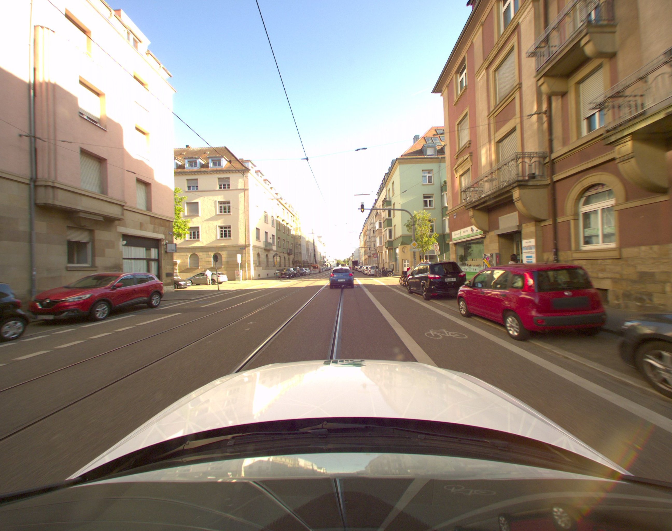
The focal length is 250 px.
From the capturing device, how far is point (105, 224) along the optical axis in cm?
1322

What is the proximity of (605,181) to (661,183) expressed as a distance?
5.37 feet

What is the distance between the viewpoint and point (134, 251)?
50.1ft

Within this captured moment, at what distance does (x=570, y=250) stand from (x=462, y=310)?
441 centimetres

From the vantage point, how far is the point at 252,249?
34.0 m

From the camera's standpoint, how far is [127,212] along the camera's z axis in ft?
47.8

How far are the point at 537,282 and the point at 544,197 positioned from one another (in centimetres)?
525

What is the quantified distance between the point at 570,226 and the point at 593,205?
82cm

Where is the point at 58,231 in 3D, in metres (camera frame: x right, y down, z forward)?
(-12.34, -1.39, 11.00)

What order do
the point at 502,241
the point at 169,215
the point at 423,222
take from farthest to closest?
the point at 423,222 → the point at 169,215 → the point at 502,241

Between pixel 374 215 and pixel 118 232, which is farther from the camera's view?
pixel 374 215

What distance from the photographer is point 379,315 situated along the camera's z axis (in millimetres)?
7675

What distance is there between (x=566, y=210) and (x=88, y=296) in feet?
53.4

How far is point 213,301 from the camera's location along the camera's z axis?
13063 millimetres

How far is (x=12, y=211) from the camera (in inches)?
374

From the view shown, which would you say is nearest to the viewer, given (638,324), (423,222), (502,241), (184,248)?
(638,324)

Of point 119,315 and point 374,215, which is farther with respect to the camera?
point 374,215

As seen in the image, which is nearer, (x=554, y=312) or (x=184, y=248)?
(x=554, y=312)

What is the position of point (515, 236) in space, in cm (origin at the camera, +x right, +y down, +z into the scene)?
(824, -127, 1182)

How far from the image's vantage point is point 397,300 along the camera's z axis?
11245 mm

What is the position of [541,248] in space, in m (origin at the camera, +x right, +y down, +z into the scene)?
(7.62, -0.57, 9.52)

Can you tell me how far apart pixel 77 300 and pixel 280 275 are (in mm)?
26810

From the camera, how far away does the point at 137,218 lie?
15.2 m
